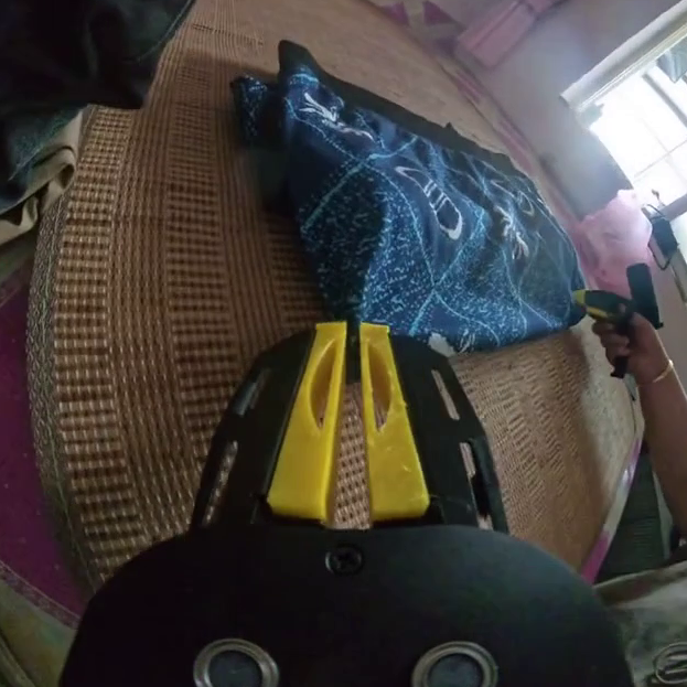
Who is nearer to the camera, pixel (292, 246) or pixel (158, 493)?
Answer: Closer: pixel (158, 493)
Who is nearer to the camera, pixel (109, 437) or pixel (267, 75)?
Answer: Closer: pixel (109, 437)
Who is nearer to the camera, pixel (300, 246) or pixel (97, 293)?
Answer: Closer: pixel (97, 293)
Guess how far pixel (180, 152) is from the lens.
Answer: About 7.7 inches.
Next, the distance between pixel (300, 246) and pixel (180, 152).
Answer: roughly 4.8 inches
